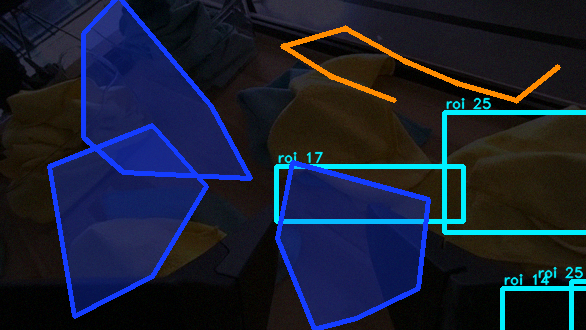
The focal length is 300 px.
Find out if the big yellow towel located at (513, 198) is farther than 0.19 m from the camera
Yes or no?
Yes
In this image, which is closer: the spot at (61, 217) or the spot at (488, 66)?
The spot at (61, 217)
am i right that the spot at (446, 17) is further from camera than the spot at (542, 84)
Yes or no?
Yes
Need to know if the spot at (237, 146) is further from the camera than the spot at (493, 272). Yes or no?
Yes
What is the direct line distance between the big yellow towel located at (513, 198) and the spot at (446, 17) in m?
1.825 m
